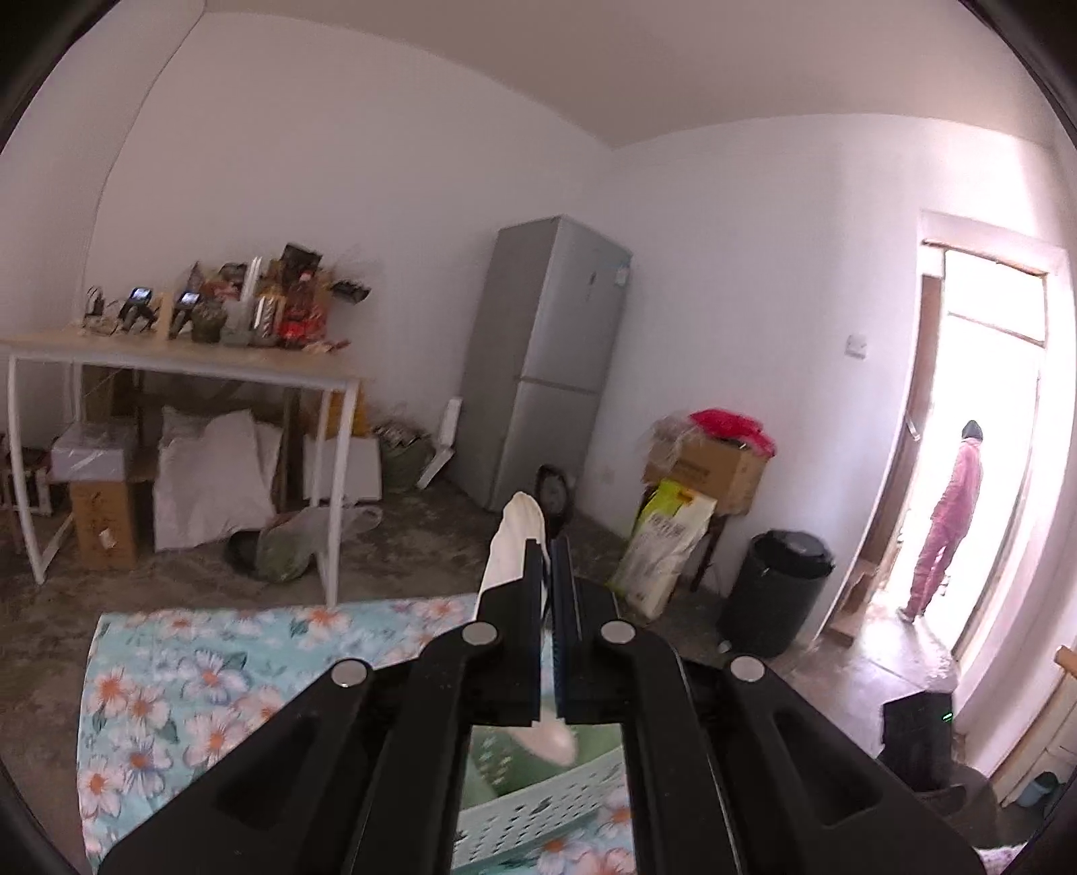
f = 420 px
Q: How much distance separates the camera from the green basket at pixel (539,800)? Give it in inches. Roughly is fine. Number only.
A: 7
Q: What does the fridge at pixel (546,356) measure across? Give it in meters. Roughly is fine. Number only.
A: 0.85
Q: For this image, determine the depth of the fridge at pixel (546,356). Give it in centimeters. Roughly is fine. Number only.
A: 212
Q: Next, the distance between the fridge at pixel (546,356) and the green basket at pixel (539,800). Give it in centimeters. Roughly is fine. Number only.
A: 206
